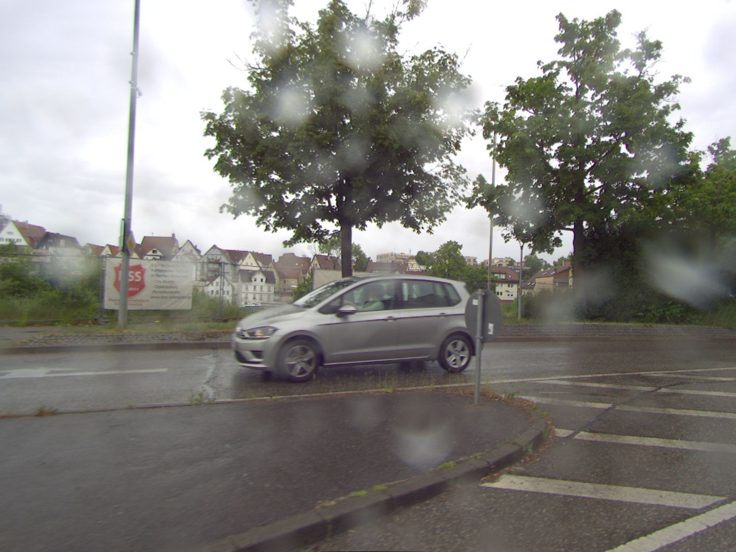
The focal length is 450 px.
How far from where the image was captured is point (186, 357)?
26.6ft

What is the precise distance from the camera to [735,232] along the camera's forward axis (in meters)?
16.2

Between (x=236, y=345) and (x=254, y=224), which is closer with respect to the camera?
(x=236, y=345)

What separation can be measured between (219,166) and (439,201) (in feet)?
17.9

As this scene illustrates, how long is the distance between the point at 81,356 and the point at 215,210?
5.57 m

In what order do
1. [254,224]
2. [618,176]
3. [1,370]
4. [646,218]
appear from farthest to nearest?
[646,218]
[618,176]
[254,224]
[1,370]

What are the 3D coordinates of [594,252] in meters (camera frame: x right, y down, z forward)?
(8.32, -0.83, 16.56)

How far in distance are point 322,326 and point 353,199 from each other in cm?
679

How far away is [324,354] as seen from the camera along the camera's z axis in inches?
264

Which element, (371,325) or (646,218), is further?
(646,218)

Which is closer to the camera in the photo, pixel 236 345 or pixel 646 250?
pixel 236 345

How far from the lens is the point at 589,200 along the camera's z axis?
1546 centimetres

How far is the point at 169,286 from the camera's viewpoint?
47.7 ft

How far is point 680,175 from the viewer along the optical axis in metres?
14.0

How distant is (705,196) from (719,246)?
202 centimetres

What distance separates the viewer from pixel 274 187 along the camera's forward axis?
10140 millimetres

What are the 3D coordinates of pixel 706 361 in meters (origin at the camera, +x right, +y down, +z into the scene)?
(6.93, 1.69, 9.20)

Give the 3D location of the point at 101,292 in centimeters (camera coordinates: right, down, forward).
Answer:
(-975, 57, 1666)

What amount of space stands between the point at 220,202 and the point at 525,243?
486 inches

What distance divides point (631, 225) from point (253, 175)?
12.9 metres

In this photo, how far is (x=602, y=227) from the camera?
1762 cm

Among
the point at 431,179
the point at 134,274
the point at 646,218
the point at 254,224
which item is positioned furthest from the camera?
the point at 646,218

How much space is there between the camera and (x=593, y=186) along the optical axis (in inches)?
649
